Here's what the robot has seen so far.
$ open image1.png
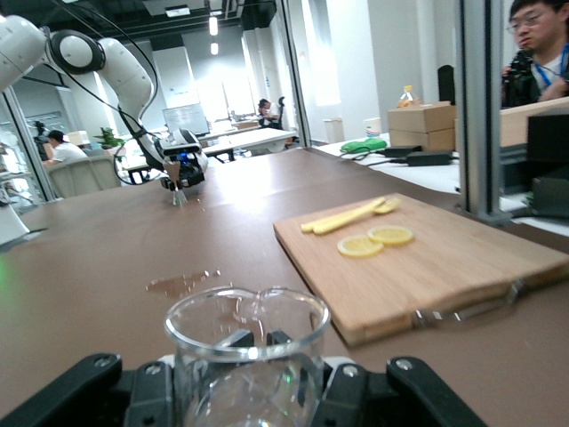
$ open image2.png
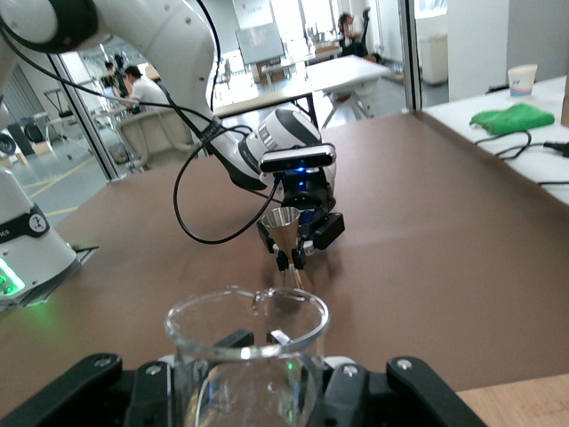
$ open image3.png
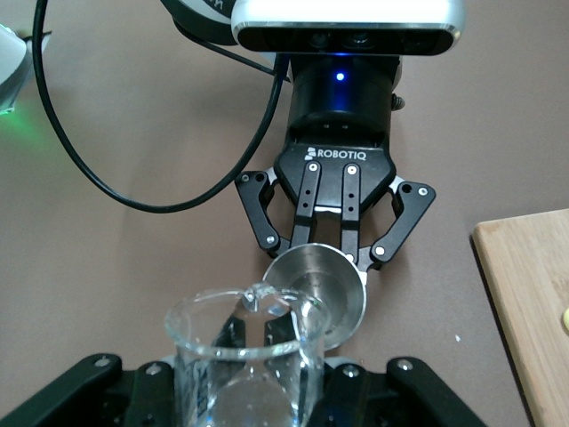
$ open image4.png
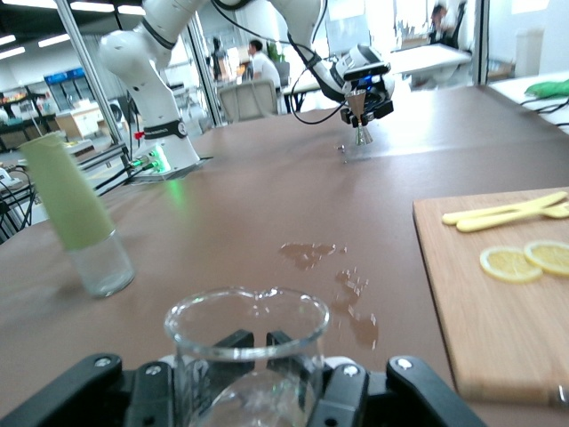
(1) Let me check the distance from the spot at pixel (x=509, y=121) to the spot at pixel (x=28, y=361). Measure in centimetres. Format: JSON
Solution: {"estimate_cm": 107.8}
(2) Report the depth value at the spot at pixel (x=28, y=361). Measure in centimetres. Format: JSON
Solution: {"estimate_cm": 41.3}
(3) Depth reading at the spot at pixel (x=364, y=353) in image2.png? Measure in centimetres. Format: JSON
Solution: {"estimate_cm": 39.3}
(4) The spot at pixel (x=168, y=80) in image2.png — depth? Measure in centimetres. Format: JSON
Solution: {"estimate_cm": 55.2}
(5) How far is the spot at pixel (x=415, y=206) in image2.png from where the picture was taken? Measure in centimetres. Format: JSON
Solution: {"estimate_cm": 64.5}
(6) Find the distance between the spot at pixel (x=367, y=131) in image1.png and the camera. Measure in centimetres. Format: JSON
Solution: {"estimate_cm": 153.1}
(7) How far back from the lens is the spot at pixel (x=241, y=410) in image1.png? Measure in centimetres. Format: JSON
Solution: {"estimate_cm": 9.7}
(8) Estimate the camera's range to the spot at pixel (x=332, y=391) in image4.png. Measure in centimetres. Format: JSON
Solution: {"estimate_cm": 10.2}
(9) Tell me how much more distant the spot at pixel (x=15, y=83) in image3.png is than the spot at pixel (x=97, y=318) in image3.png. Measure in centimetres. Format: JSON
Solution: {"estimate_cm": 24.1}
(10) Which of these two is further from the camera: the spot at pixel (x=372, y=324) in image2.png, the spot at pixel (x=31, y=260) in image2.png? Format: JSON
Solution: {"estimate": "spot at pixel (x=31, y=260) in image2.png"}
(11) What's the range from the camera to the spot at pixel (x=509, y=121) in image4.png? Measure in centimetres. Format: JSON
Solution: {"estimate_cm": 87.1}
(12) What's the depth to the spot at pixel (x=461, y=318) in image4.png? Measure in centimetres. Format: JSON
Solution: {"estimate_cm": 31.9}
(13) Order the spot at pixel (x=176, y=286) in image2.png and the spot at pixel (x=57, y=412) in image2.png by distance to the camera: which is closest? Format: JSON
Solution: {"estimate": "spot at pixel (x=57, y=412) in image2.png"}
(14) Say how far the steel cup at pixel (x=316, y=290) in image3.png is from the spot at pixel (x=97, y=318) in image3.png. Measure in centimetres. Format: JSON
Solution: {"estimate_cm": 26.7}
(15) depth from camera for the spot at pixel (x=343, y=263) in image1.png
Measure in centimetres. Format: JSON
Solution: {"estimate_cm": 40.4}
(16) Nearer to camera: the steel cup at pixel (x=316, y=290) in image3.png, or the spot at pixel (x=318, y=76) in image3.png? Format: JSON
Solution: {"estimate": "steel cup at pixel (x=316, y=290) in image3.png"}
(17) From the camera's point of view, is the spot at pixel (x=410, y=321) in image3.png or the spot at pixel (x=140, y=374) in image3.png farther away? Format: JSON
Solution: {"estimate": "spot at pixel (x=410, y=321) in image3.png"}
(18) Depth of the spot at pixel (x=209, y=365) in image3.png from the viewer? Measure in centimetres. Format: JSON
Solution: {"estimate_cm": 10.2}
